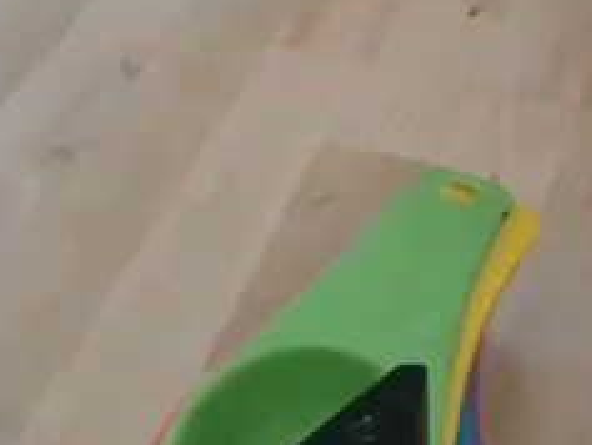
Input: Checking: how far is the point at [470, 166] from the point at [488, 428] in metres? A rough figure will do.
Output: 0.11 m.
Input: Checking: how far is the point at [83, 401] from the point at [550, 296] in metres? A rough figure will do.
Output: 0.16 m.
Input: Checking: how far is the point at [18, 46] from the point at [201, 373] in metres? A rough figure will do.
Output: 0.20 m.
Input: Is the point at [18, 46] at less than 1 m from the camera? Return a boolean.
Output: True
Input: From where this photo was taken, how far away is the point at [550, 296] in metres? A rough figure will do.
Output: 0.27 m.
Input: How much distance separates the camera from the point at [488, 428] in metres? A rough figure will do.
Output: 0.24 m.
Input: How much farther from the camera is the point at [166, 191] than the point at [201, 373] in metres? A rough figure will do.
Output: 0.05 m.
Input: What's the distance to the point at [470, 166] from the camera position in metres? A rough figure will do.
Output: 0.31 m.
